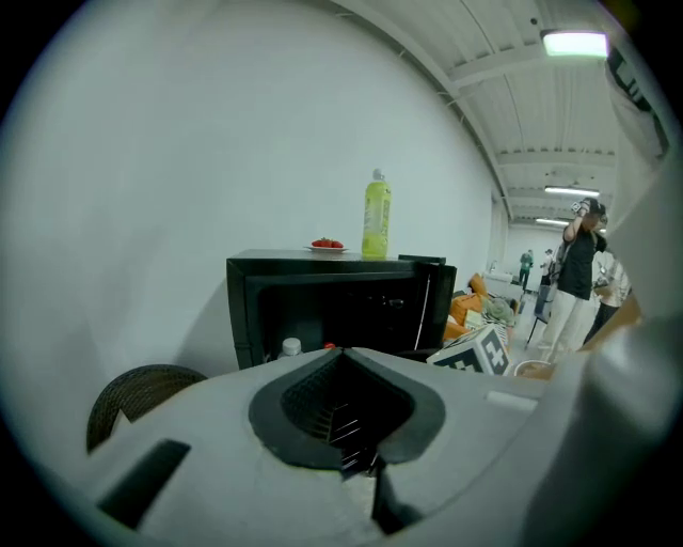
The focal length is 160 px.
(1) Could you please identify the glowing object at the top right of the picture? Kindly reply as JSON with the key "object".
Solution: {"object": "ceiling light"}
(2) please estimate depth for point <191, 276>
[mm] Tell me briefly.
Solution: The z-distance from the camera to point <191, 276> is 408mm.
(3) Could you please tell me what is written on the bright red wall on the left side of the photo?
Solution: The wall is white, and blank.
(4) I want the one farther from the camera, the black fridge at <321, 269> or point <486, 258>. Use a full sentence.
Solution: Of the black fridge at <321, 269> and point <486, 258>, the more remote from the camera is point <486, 258>.
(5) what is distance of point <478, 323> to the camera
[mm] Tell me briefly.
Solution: The z-distance from the camera to point <478, 323> is 1107mm.
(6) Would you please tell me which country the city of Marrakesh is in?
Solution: Marrakesh is in Morocco.
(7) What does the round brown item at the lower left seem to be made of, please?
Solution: It seems to be made of woven wicker or a similar material.
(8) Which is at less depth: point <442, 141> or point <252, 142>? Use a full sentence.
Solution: In the comparison between point <442, 141> and point <252, 142>, the closer to the camera is point <252, 142>.
